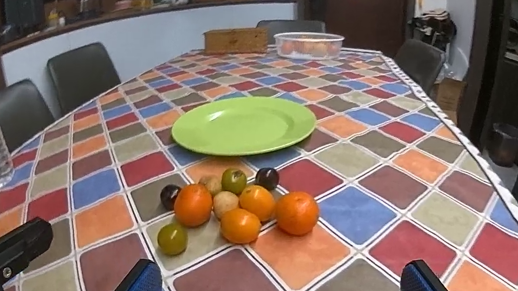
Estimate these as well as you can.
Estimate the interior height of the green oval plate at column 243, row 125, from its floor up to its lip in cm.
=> 1.5 centimetres
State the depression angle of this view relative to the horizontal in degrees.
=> 27 deg
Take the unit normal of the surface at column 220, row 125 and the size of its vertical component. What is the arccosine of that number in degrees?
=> 4 deg
